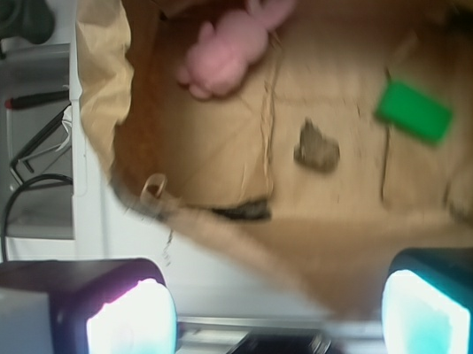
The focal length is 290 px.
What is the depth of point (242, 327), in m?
0.254
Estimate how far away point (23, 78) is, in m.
0.274
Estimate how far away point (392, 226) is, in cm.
25.6
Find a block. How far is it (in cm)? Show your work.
Position in the image: (413, 111)
Edge pixels: (381, 95), (447, 128)
Size in pixels = √((447 − 381)² + (128 − 95)²) = 74 px
True size ≈ 6.8 cm
Distance from the camera = focal length × true size ÷ size in pixels = 290 × 6.8 ÷ 74 = 26.6 cm
